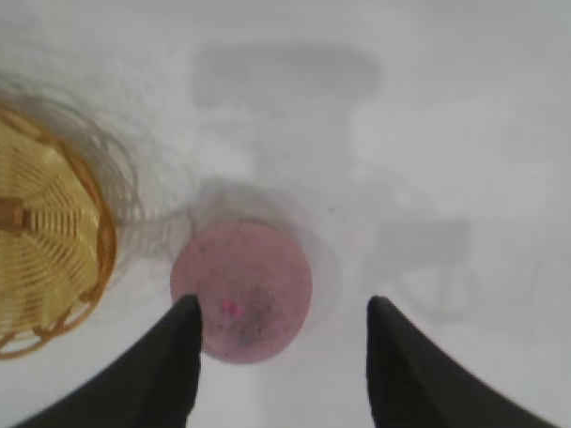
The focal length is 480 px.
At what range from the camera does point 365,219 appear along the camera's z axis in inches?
8.50

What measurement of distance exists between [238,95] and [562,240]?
0.157 metres

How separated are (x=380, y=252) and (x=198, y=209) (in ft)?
0.277

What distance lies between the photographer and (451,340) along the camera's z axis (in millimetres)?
227

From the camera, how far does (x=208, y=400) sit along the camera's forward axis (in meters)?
0.234

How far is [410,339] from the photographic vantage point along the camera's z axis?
9.9 centimetres

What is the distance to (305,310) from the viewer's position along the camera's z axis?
19.4 centimetres

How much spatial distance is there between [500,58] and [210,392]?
7.81 inches

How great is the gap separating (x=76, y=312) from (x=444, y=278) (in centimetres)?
16.6

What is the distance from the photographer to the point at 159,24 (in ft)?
0.661

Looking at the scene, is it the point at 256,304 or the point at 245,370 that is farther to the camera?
the point at 245,370

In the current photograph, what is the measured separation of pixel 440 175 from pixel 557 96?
0.058m

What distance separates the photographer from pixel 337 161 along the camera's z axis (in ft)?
0.693

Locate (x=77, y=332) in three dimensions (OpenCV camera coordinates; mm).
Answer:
(-97, 55, 228)

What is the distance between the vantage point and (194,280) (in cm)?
18.1

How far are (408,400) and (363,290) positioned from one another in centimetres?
13.4

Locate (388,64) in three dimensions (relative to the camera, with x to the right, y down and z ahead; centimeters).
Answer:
(4.3, -6.3, 20.3)

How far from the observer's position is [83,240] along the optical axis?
205 millimetres

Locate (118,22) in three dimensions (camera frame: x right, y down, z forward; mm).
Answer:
(-69, -80, 201)
